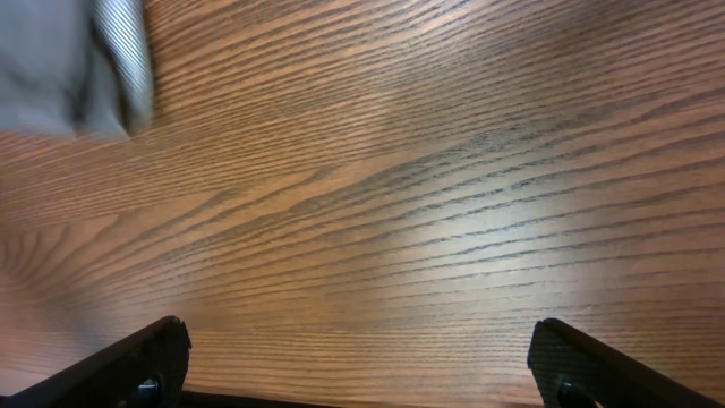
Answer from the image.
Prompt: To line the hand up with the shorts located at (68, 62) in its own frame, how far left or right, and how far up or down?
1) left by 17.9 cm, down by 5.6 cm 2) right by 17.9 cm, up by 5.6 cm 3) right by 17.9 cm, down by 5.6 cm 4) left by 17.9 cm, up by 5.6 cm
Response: 4) left by 17.9 cm, up by 5.6 cm

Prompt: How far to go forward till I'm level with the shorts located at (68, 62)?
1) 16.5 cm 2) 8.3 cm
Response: 1) 16.5 cm

